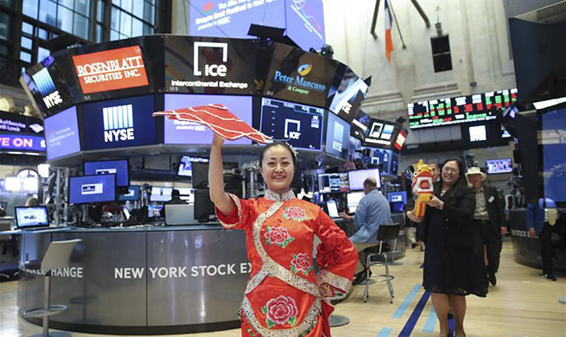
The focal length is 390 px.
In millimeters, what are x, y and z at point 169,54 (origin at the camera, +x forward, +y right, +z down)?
(5680, -1644, -1650)

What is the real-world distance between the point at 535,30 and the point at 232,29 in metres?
6.62

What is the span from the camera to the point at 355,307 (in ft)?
15.9

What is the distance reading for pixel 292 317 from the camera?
153cm

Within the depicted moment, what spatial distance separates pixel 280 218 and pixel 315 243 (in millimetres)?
2271

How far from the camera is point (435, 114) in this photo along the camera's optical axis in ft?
48.1

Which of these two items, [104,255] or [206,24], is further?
[206,24]

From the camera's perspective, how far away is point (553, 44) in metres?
1.46

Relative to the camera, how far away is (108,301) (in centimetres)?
407

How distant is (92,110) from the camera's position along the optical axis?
20.1ft

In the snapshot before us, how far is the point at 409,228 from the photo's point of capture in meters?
11.3

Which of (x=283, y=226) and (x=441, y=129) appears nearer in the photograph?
(x=283, y=226)

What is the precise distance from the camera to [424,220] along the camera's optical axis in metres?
3.25

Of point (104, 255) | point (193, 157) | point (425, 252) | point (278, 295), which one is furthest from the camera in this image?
point (193, 157)

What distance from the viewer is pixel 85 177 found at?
5.41 meters

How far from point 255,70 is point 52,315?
162 inches

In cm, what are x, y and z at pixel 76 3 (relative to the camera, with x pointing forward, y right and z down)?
(1566, -827, -659)

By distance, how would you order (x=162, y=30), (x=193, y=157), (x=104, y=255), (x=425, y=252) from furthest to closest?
(x=162, y=30), (x=193, y=157), (x=104, y=255), (x=425, y=252)

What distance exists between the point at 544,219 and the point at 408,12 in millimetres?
12972

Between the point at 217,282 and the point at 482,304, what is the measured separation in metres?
3.15

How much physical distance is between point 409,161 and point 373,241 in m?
11.4

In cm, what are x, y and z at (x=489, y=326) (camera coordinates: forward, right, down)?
(380, 201, 153)

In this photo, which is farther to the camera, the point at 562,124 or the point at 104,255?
the point at 104,255
